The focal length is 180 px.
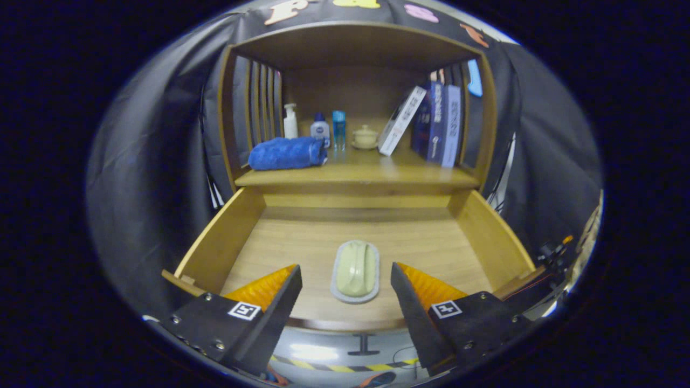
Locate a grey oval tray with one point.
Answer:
(356, 270)

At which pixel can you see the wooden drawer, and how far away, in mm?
(227, 242), 253 mm

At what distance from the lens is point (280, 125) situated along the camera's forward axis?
501mm

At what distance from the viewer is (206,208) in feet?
1.899

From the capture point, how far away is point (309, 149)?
1.124 ft

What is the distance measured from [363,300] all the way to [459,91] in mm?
545

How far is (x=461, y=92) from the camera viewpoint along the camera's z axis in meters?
0.286

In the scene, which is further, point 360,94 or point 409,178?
point 360,94

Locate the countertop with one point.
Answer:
[356,175]

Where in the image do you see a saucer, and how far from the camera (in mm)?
(365, 136), 491 mm

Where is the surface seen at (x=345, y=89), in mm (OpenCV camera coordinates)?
(-10, -446, 495)

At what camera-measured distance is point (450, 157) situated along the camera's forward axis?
38.5 cm

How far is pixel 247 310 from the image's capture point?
61 millimetres

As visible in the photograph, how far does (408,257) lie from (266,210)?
355 millimetres

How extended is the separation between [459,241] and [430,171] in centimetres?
19.2

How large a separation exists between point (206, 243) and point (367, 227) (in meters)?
0.315

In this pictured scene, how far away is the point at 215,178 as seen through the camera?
609 mm

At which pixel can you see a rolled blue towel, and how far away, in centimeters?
(288, 153), 33.6 centimeters

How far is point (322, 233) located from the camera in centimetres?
35.6

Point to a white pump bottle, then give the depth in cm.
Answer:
(290, 121), 47.7 cm

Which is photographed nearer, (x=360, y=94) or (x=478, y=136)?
(x=360, y=94)

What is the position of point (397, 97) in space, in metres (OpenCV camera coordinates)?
(0.174, -0.424, 0.507)
